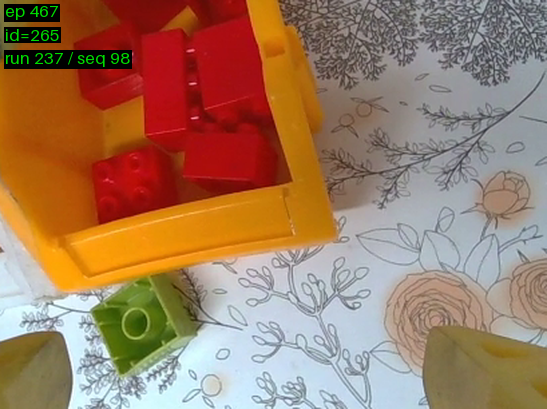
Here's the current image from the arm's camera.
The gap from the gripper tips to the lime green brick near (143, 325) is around 14 cm.
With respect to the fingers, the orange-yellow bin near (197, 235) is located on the left.
